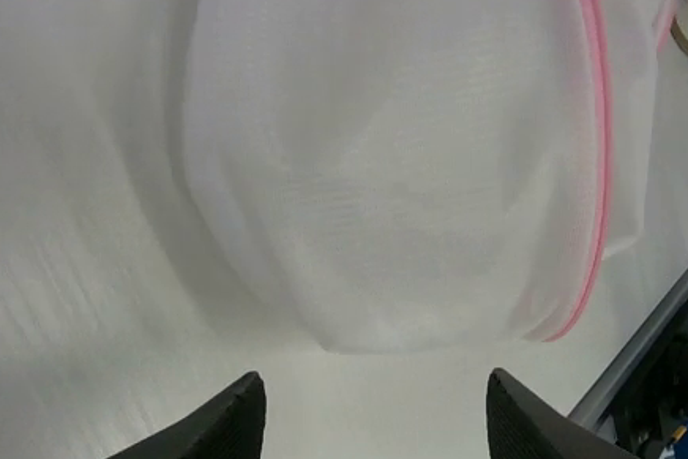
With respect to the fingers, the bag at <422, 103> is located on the right.
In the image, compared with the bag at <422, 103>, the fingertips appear lower.
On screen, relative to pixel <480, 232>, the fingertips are lower.
